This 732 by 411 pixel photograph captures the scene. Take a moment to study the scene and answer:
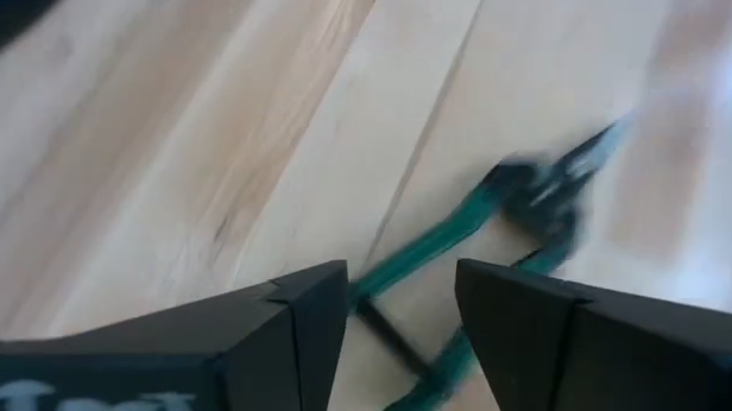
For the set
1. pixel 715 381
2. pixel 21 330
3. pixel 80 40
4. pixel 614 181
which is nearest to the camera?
pixel 715 381

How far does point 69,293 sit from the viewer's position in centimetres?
12.8

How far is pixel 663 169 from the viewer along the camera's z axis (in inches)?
7.09

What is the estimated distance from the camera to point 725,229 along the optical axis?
0.589ft

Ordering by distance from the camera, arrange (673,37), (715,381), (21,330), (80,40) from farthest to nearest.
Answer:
(673,37), (80,40), (21,330), (715,381)

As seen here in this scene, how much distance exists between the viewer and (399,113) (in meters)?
0.162

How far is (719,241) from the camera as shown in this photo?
0.582 feet

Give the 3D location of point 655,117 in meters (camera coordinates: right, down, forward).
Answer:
(0.141, -0.043, 0.185)

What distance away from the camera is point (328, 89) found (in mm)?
159

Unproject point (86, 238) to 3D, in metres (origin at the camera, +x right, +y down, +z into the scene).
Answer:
(-0.097, 0.011, 0.133)

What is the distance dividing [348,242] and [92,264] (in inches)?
3.51

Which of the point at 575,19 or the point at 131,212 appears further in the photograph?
the point at 575,19

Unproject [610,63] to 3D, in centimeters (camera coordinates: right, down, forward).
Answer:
(11.9, -6.9, 18.7)

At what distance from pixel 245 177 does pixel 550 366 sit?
0.387 ft

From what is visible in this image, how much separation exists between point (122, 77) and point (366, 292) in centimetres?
12.2

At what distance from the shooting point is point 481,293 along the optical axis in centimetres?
9.1

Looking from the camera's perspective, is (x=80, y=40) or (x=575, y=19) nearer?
(x=80, y=40)

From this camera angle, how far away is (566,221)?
162 millimetres

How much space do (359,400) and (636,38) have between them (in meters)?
0.215

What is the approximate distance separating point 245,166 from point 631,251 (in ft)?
0.554

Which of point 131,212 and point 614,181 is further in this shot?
point 614,181

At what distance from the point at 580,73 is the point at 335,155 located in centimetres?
12.6

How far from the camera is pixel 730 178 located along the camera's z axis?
7.31 inches
